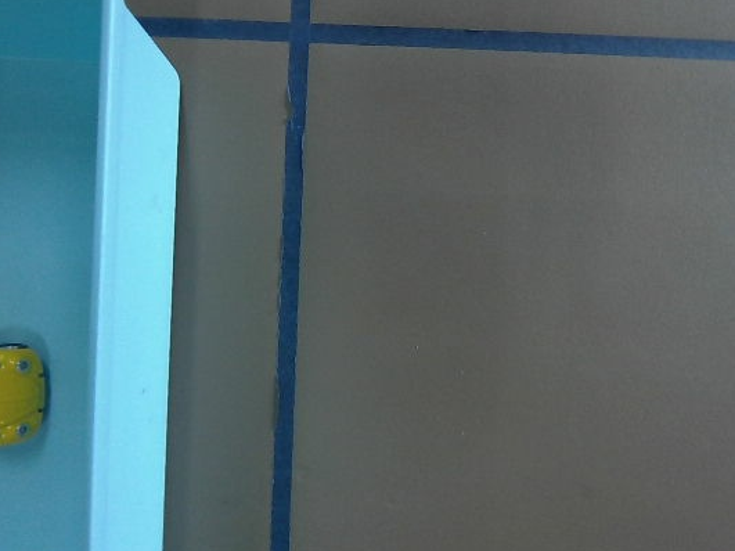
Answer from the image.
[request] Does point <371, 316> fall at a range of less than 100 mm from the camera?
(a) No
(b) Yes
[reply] (a) No
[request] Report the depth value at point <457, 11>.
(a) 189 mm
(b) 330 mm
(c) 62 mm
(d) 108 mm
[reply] (b) 330 mm
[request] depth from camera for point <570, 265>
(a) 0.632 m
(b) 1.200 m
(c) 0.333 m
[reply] (c) 0.333 m
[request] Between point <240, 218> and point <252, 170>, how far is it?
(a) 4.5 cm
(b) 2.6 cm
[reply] (b) 2.6 cm
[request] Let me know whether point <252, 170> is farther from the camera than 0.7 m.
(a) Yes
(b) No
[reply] (b) No
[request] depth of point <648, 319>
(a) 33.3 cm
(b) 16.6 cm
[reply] (a) 33.3 cm
